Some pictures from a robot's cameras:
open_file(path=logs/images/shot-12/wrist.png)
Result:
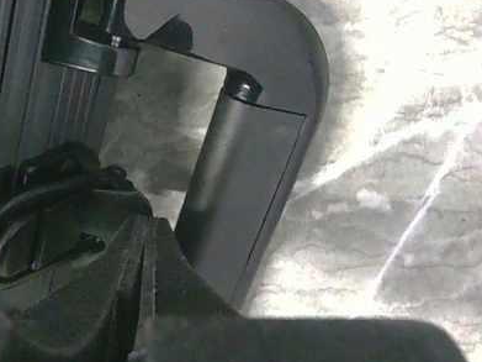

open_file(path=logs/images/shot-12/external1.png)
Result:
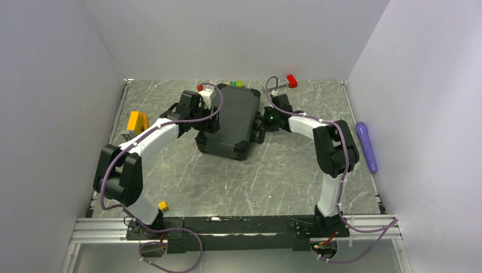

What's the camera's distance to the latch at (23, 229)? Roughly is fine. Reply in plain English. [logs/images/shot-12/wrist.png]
The picture puts the latch at (23, 229) at a depth of 0.12 metres.
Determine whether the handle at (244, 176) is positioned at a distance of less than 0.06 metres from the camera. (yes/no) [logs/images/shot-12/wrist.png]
No
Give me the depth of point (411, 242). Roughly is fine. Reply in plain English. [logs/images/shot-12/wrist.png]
Point (411, 242) lies at roughly 0.15 metres from the camera.
